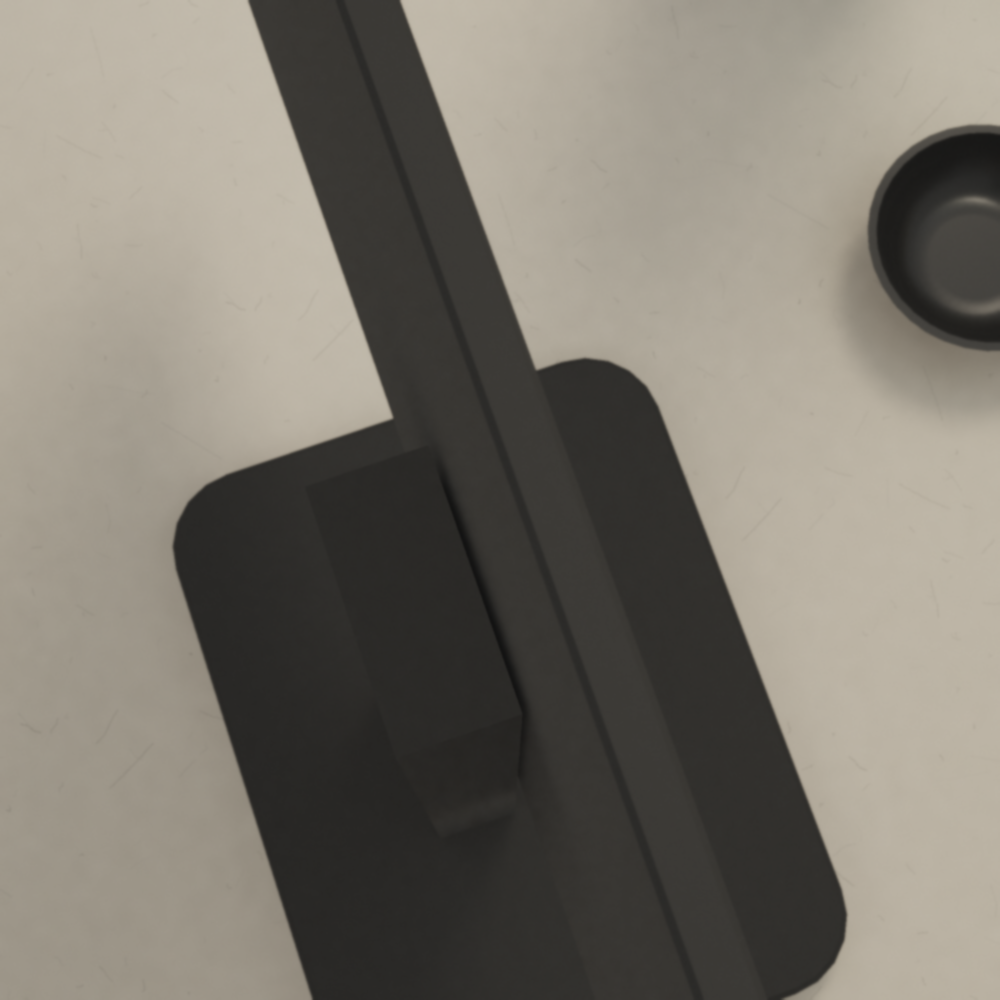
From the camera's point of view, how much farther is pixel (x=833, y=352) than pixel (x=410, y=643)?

30.5 cm

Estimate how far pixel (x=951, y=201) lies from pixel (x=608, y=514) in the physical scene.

16.5 cm

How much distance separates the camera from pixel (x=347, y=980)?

62.1 cm

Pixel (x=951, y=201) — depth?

68.4 cm

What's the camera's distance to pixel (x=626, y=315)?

68.0 cm

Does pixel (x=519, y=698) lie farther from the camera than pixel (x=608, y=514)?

No

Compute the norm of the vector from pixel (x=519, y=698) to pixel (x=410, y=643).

3.1 cm

